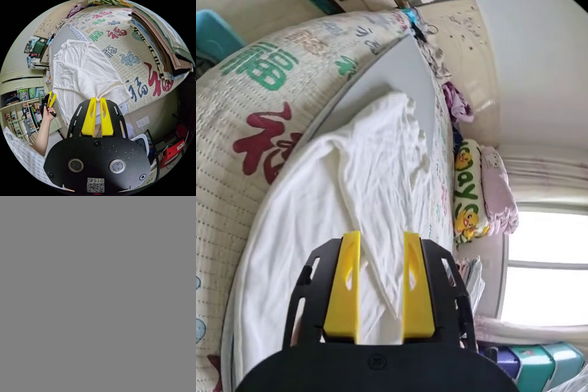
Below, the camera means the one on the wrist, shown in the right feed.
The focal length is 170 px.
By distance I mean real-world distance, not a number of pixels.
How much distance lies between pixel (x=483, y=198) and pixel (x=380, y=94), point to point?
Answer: 1175mm
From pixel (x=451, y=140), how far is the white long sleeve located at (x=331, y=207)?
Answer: 1473mm
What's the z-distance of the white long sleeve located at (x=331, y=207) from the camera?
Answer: 194mm
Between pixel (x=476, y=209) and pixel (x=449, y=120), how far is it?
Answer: 819mm
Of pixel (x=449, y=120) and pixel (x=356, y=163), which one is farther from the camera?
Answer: pixel (x=449, y=120)
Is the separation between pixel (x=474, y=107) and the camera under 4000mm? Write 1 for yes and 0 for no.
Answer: 1
